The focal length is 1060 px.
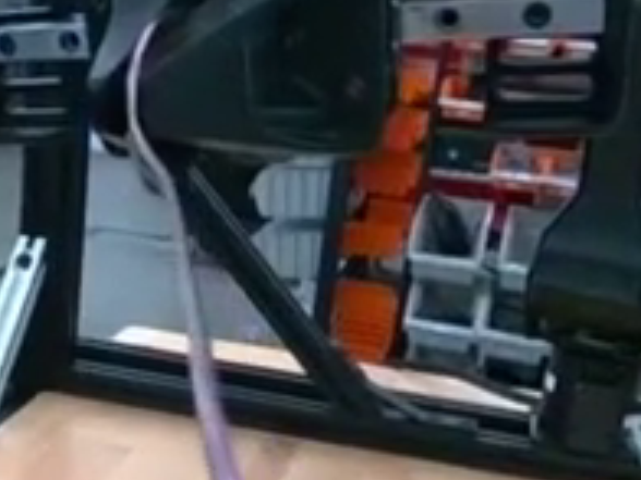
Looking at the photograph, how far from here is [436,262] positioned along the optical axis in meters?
2.43

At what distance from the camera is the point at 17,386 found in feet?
2.31

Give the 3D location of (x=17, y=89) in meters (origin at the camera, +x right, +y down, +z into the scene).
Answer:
(-0.090, -0.044, 0.310)

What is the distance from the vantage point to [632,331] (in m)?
0.66

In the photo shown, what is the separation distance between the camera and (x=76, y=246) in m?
0.70

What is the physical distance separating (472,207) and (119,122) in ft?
7.53

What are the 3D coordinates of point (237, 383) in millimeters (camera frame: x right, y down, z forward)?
(-60, 101, 736)

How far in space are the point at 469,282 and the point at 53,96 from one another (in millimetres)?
2131

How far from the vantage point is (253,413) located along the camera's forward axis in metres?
0.70

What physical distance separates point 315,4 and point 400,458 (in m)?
0.47

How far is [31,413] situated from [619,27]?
510 millimetres

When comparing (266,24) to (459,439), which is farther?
(459,439)

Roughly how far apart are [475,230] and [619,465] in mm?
1790

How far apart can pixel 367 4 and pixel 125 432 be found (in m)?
0.46

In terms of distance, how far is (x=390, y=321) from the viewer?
2.70 m

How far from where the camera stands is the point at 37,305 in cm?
69.9

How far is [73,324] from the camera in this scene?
0.71 m

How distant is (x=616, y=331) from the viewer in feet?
2.19

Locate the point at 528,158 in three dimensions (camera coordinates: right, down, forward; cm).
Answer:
(42.2, -16.2, 236.7)
